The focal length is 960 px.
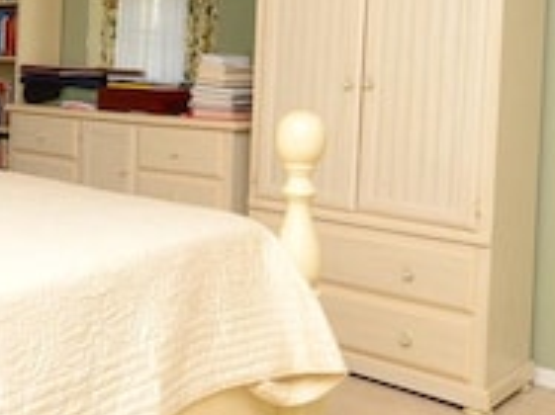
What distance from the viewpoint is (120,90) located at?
4.12 meters

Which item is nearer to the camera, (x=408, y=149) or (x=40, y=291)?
(x=40, y=291)

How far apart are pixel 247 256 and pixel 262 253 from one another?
0.06 metres

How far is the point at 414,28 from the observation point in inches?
128

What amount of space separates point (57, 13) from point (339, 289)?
2366mm

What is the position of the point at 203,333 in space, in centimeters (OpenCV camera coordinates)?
(-15, 25, 192)

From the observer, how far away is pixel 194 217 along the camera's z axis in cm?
213

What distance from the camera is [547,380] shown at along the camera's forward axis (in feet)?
11.7

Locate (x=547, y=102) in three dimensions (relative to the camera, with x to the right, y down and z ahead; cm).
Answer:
(93, -37, 353)

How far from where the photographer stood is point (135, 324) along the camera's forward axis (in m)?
1.72

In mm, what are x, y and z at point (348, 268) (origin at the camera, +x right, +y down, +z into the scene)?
(238, 214, 3432)

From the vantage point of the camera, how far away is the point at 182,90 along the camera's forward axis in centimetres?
407

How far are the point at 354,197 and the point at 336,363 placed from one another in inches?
52.6

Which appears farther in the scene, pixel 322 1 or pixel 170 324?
pixel 322 1

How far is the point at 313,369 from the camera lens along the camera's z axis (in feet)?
6.95

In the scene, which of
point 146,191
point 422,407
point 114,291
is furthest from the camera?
point 146,191

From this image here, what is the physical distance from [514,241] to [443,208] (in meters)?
0.31

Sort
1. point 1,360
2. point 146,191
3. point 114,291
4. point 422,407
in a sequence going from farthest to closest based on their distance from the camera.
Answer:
point 146,191, point 422,407, point 114,291, point 1,360

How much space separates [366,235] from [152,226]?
1.51 meters

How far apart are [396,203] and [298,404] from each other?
132 centimetres

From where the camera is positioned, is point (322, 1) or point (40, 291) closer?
point (40, 291)

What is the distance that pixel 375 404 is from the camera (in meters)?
3.21

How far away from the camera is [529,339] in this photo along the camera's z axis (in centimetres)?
355
